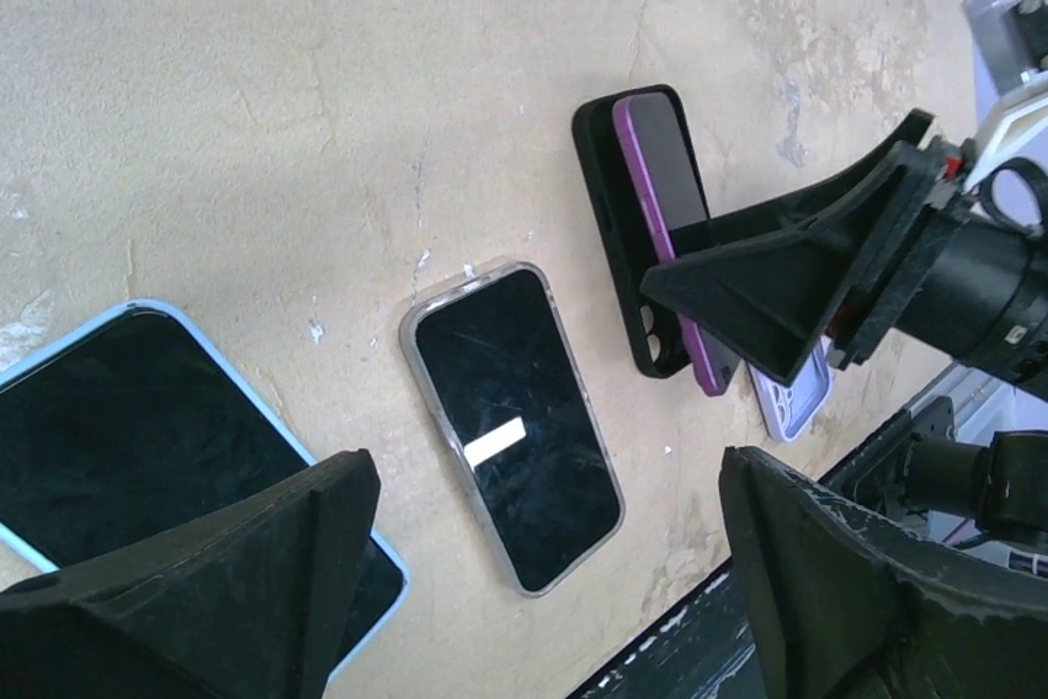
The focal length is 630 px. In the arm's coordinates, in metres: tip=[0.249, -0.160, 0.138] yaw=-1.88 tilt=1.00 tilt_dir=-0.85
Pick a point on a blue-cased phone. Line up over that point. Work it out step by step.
Blue-cased phone: pixel (146, 452)
Going straight down, the gripper lands at: (357, 409)
Offset right in the image ≈ -0.071 m
Offset up in the image ≈ -0.008 m
Image right, in the arm's axes = (cos(yaw), sin(yaw)) = (cos(-1.88), sin(-1.88)) = (-0.304, -0.953)
Image up, in the arm's axes = (-sin(yaw), cos(yaw)) = (0.953, -0.304)
Move = offset right * image right + offset up * image up = -0.071 * (-0.304, -0.953) + (-0.008) * (0.953, -0.304) = (0.014, 0.070) m
New position = tip + move = (0.249, -0.160) + (0.014, 0.070) = (0.263, -0.090) m
Distance to move = sqrt(0.014^2 + 0.070^2) = 0.071 m
Lined up before moving (within 0.02 m)? 0.071 >= 0.02, so no
